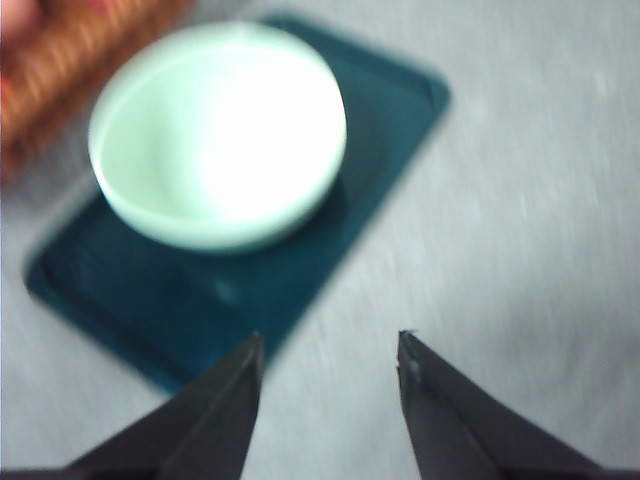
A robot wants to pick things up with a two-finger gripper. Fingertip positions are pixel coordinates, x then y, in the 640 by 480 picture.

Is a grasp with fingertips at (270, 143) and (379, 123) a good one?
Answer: Yes

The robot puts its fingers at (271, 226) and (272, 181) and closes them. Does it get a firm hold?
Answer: No

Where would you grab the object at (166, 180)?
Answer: [[193, 277], [196, 223]]

